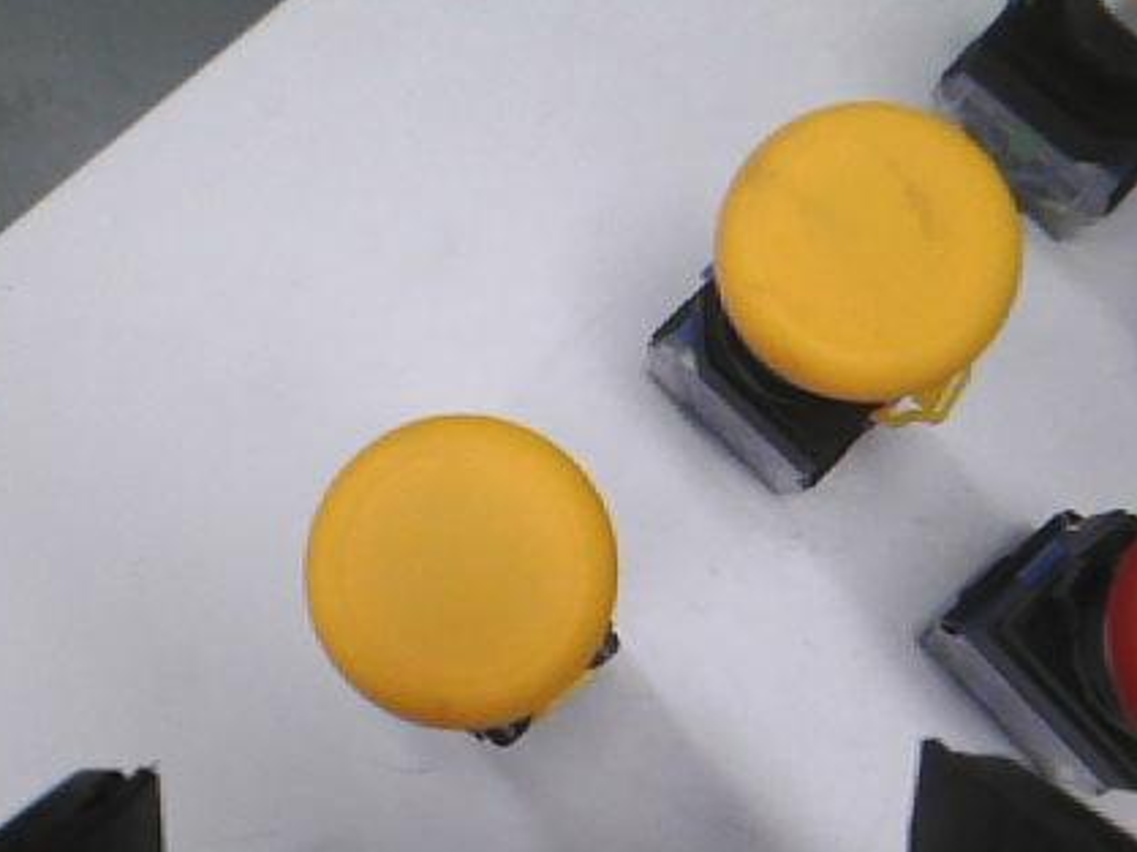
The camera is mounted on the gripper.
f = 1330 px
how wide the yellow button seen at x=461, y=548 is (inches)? It measures about 1.5 in.
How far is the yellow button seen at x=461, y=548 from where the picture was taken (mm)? I'd estimate 159 mm.
